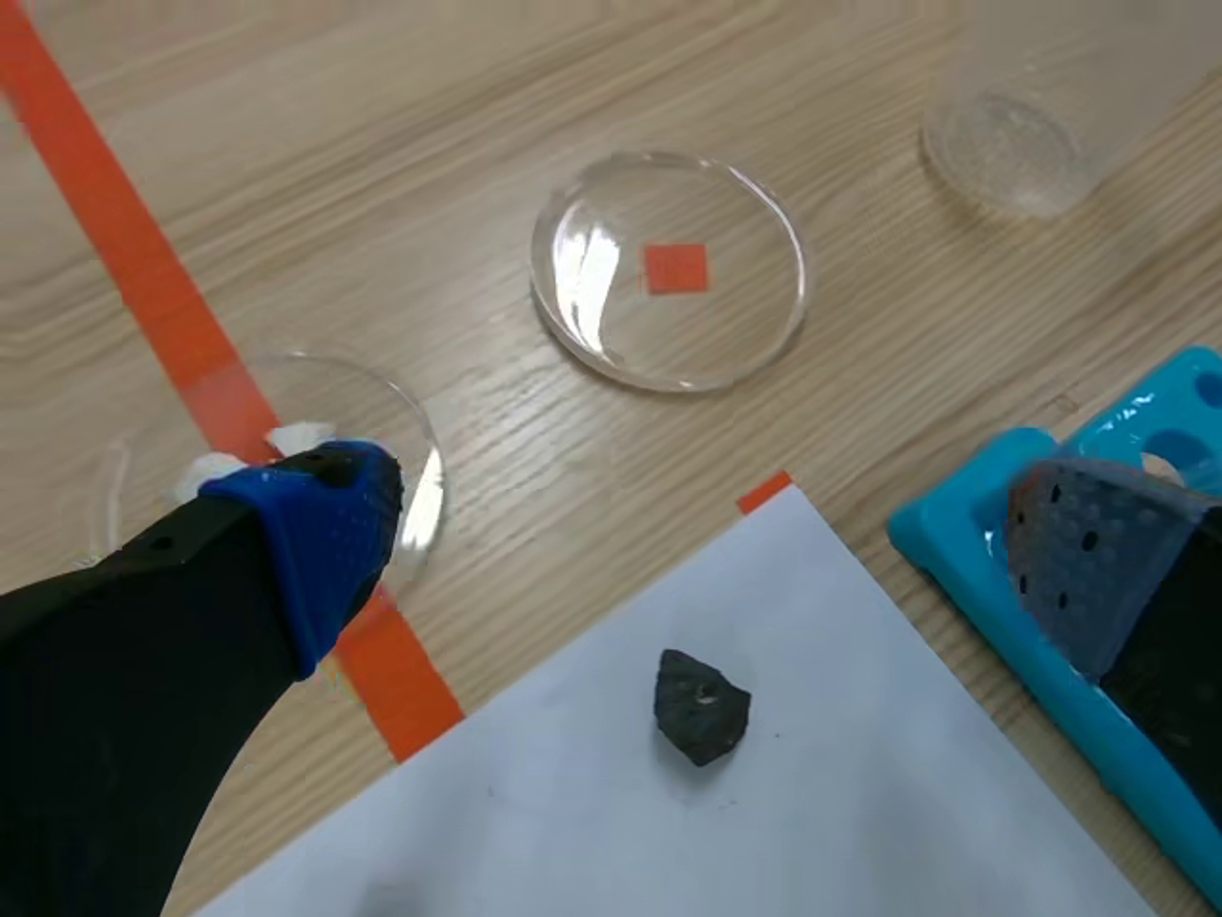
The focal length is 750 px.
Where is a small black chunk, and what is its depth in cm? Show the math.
Position in the image: (699, 703)
Endpoints: (657, 679), (738, 743)
Size in pixels = √((738 − 657)² + (743 − 679)²) = 103 px
Physical size ≈ 2.6 cm
Distance from the camera = focal length × physical size / size in pixels = 750 × 2.6 / 103 = 18.9 cm
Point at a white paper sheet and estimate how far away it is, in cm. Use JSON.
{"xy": [764, 801], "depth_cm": 19.2}
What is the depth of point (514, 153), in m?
0.26
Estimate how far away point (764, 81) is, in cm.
28.7
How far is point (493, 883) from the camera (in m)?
0.18
